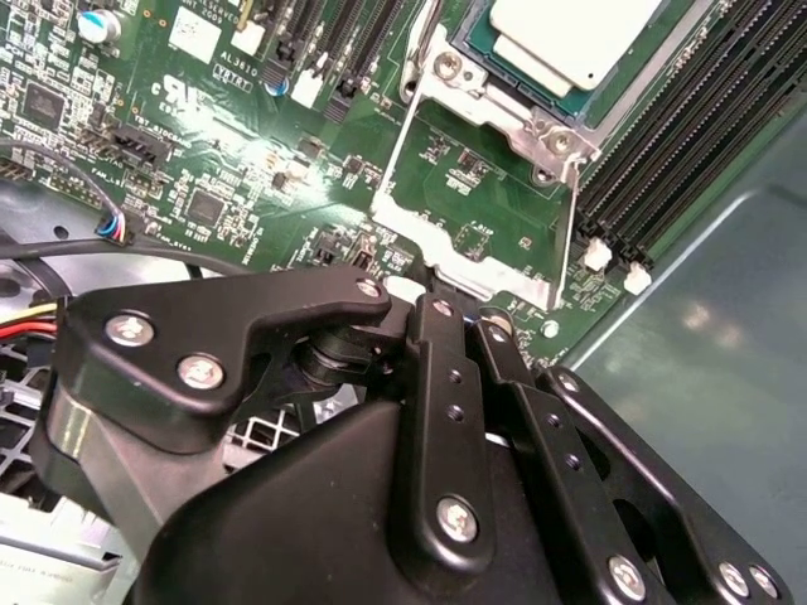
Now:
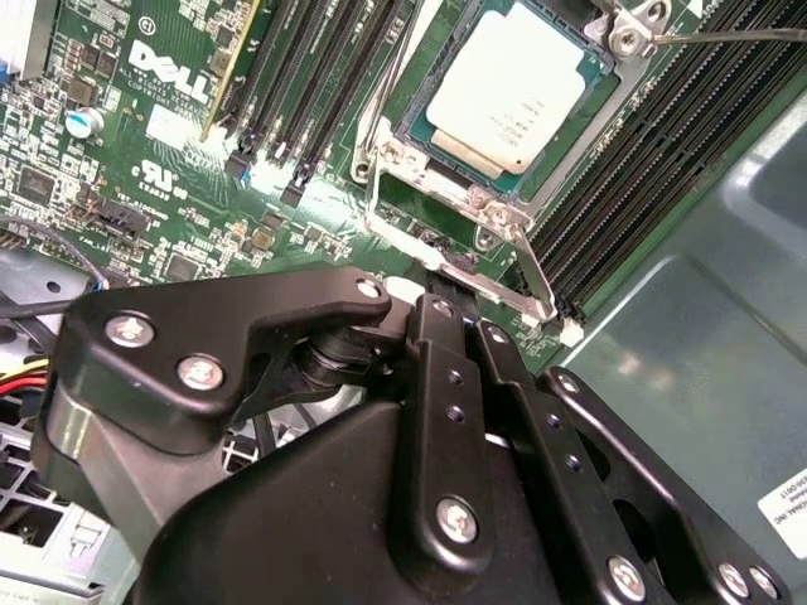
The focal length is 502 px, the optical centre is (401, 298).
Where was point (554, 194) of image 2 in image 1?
[623, 120]
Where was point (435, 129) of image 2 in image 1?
[499, 35]
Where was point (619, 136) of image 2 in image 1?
[703, 48]
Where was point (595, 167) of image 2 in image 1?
[673, 86]
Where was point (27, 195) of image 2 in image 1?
[33, 118]
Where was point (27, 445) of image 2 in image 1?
[32, 405]
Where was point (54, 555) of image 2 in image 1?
[64, 521]
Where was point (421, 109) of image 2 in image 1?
[483, 11]
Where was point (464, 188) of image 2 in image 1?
[527, 108]
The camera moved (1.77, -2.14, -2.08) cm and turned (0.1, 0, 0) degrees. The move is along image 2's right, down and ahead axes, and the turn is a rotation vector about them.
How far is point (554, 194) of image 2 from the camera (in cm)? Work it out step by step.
Match in image 1: (623, 120)
Lens distortion: small
With the camera's turn undone = (623, 120) rotated by (-0.1, 0, 0) degrees = (623, 121)
Shift in y = 121 - 194 = -73 px
Pixels from centre = 121 - 298 = -177 px
Depth = (focal length * move down - pixels from centre * move ahead) / shift = (502 * (-2.14) - (-177) * (-2.08)) / (-73) = (-1074.28 - 368.16) / (-73) = -1442.44 / (-73) = 19.8 cm
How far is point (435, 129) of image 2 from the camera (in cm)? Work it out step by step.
Match in image 1: (499, 35)
Lens distortion: small
With the camera's turn undone = (499, 35) rotated by (-0.1, 0, 0) degrees = (499, 36)
Shift in y = 36 - 129 = -93 px
Pixels from centre = 36 - 298 = -262 px
Depth = (focal length * move down - pixels from centre * move ahead) / shift = (502 * (-2.14) - (-262) * (-2.08)) / (-93) = (-1074.28 - 544.96) / (-93) = -1619.24 / (-93) = 17.4 cm
